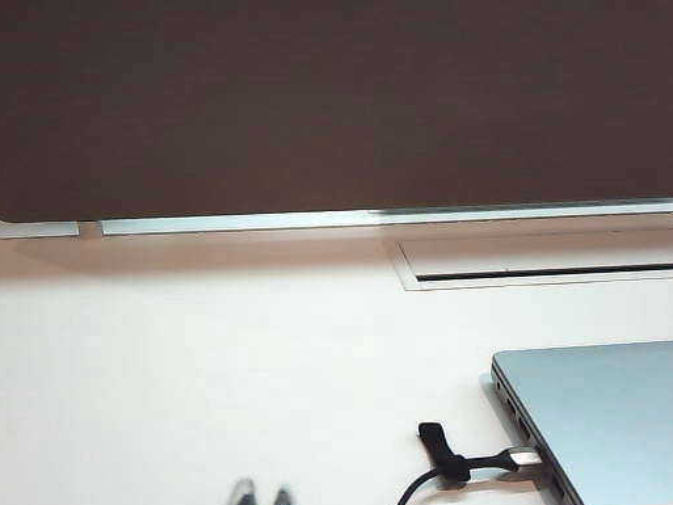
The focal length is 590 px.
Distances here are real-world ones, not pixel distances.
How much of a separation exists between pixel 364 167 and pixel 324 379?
27.9cm

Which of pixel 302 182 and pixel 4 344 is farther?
pixel 302 182

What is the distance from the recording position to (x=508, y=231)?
643 mm

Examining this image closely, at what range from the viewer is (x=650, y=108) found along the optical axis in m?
0.616

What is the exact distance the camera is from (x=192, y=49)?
1.774 feet

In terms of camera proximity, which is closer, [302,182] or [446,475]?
[446,475]

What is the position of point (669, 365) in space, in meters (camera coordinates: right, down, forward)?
(0.210, 0.071, 0.380)

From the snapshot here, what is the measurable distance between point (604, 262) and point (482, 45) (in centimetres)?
23.4

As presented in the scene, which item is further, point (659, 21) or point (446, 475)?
point (659, 21)

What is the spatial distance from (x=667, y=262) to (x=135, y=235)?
0.530 meters

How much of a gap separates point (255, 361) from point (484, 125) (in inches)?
13.60

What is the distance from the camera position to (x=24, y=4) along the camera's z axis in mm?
508

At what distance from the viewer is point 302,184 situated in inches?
24.30

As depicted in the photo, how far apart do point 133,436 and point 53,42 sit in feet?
1.198

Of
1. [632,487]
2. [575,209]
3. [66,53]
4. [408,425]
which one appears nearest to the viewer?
[632,487]

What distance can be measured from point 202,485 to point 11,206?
418 mm

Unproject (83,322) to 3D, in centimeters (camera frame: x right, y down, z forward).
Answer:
(-20.2, 5.6, 47.1)

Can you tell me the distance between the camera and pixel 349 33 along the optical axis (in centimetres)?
54.8

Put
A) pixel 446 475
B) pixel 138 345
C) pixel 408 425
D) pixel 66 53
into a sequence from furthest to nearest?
pixel 66 53 → pixel 138 345 → pixel 408 425 → pixel 446 475

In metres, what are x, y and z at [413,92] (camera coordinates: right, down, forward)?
(0.074, -0.154, 0.582)

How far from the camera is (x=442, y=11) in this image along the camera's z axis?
0.548 m

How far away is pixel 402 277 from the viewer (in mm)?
543

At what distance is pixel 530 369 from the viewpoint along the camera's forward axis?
0.375 metres
